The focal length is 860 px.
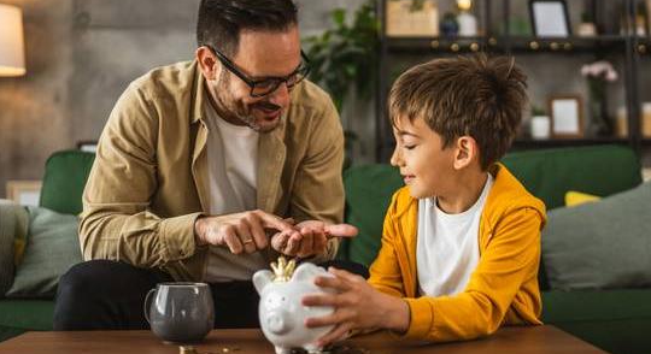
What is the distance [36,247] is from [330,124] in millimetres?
1152

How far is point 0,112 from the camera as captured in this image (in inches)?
180

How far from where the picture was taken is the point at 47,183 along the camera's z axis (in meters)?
3.01

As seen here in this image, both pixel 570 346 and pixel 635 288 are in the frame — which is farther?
pixel 635 288

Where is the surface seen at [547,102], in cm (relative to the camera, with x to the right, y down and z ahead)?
(122, -41, 467)

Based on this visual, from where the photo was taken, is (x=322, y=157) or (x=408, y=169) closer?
(x=408, y=169)

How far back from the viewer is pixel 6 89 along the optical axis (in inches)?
180

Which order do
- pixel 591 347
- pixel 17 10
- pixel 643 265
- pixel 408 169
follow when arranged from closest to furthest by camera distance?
pixel 591 347, pixel 408 169, pixel 643 265, pixel 17 10

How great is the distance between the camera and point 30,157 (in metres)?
4.57

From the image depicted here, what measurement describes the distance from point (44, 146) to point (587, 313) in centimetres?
317

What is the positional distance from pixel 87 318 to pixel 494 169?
0.82m

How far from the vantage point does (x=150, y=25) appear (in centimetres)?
464

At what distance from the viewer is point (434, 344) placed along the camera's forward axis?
1.28 metres

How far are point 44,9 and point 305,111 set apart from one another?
120 inches

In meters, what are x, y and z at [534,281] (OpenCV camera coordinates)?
(0.39, 0.19, 1.58)

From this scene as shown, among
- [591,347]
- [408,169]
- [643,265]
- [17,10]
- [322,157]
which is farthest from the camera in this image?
[17,10]

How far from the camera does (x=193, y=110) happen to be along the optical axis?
6.32ft

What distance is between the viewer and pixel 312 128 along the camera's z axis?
79.6 inches

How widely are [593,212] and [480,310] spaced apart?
1.49 m

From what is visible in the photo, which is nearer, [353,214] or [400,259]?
[400,259]

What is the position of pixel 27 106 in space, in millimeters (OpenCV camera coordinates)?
(-1571, -372, 4580)

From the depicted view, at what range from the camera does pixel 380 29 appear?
14.6 ft

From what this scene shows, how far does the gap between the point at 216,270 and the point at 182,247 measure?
33 centimetres
